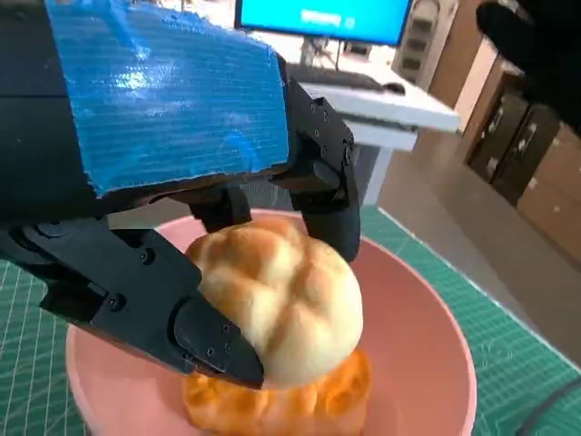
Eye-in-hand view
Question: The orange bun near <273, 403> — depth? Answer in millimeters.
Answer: Looks like 187 mm.

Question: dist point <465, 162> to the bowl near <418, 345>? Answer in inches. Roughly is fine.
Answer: About 128 in.

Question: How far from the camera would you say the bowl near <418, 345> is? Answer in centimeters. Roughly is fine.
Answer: Looks like 20 cm.

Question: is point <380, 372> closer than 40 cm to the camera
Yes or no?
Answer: Yes.

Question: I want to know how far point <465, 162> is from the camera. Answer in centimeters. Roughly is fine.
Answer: That's 306 cm.

